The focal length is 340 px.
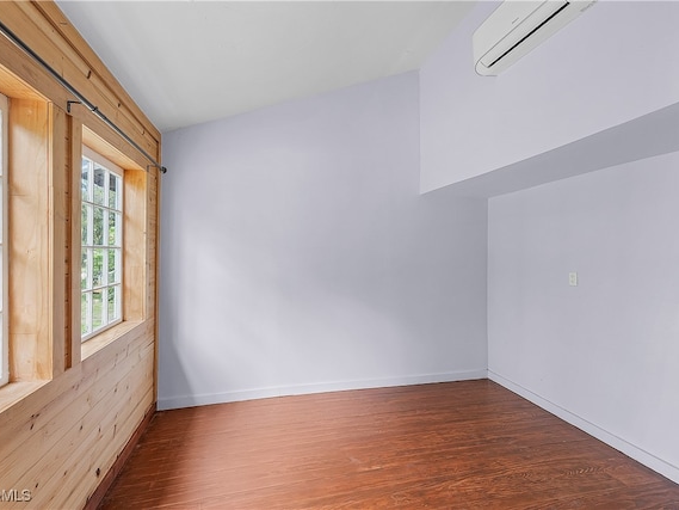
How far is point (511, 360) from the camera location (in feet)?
11.5

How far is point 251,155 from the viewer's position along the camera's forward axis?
125 inches

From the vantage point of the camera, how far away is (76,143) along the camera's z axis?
5.27 feet

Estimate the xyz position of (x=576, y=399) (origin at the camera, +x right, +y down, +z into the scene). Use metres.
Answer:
(1.90, 1.15, 2.79)

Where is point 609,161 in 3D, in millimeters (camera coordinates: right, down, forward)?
(1832, -634, 2379)

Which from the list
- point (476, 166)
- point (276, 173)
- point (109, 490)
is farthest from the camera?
point (276, 173)

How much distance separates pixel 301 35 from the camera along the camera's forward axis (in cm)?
221

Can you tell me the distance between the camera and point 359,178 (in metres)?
3.46

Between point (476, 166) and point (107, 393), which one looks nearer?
point (107, 393)

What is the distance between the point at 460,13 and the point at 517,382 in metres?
3.33

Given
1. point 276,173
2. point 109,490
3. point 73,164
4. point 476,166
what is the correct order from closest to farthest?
point 73,164 < point 109,490 < point 476,166 < point 276,173

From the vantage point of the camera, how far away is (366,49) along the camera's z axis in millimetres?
2768

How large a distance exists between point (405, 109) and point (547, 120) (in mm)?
1742

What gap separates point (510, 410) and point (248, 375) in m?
2.36

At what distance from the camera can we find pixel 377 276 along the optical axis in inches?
139

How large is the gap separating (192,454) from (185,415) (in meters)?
0.65

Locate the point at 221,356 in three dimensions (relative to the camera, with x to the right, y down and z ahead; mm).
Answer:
(-1085, 928, 3105)

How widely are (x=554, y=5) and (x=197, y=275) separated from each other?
3.09 metres

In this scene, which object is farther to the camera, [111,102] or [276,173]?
[276,173]

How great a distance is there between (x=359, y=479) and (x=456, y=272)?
2.33 metres

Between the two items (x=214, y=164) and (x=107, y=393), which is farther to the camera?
(x=214, y=164)

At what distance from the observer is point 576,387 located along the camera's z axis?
279cm

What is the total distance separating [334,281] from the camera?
11.2ft
